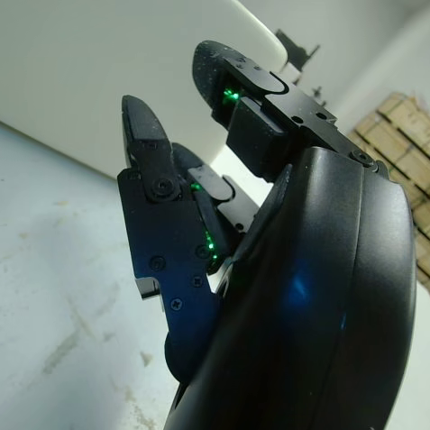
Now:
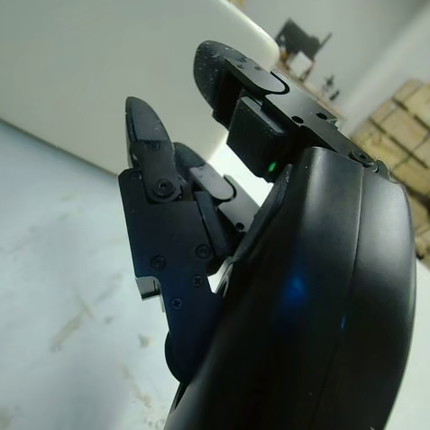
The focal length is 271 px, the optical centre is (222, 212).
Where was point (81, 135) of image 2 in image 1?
[78, 136]
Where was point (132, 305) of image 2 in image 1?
[132, 320]
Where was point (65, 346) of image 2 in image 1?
[61, 366]
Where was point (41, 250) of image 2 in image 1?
[34, 258]
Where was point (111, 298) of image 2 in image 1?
[110, 312]
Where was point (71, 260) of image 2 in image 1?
[67, 270]
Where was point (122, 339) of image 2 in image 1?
[122, 357]
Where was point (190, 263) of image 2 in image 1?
on the gripper
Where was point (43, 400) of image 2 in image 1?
out of view
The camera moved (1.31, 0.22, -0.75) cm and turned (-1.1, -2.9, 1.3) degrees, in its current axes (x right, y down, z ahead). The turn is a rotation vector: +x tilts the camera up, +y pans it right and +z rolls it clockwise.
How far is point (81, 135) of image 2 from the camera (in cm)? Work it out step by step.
Same point in image 1: (78, 136)
Lens distortion: small
Corrected for the turn = (78, 136) rotated by (1.1, 2.9, -1.3) degrees = (93, 135)
Disparity in x = 93 − 81 = 12 px
Pixels from centre = 93 − 222 = -129 px
Depth = (focal length × move right − pixels from centre × move ahead) ÷ disparity = (271 × 1.31 − (-129) × (-0.75)) ÷ 12 = (355.01 − 96.75) ÷ 12 = 258.26 ÷ 12 = 21.5 cm
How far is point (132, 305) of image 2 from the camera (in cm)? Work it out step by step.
Same point in image 1: (132, 320)
Lens distortion: small
Corrected for the turn = (132, 320) rotated by (1.1, 2.9, -1.3) degrees = (150, 314)
Disparity in x = 150 − 132 = 18 px
Pixels from centre = 150 − 222 = -72 px
Depth = (focal length × move right − pixels from centre × move ahead) ÷ disparity = (271 × 1.31 − (-72) × (-0.75)) ÷ 18 = (355.01 − 54) ÷ 18 = 301.01 ÷ 18 = 16.7 cm
